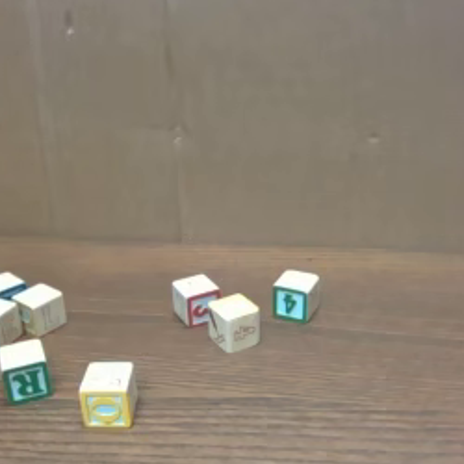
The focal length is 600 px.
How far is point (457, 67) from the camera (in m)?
0.519
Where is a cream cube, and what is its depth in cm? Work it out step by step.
Pixel: (234, 316)
Edge pixels: (233, 296), (233, 351)
Size in the image = 351 − 296 = 55 px
Actual size ≈ 4.2 cm
Depth = focal length × actual size / size in the image = 600 × 4.2 / 55 = 45.8 cm
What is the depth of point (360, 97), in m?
0.546
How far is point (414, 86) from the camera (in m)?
0.533
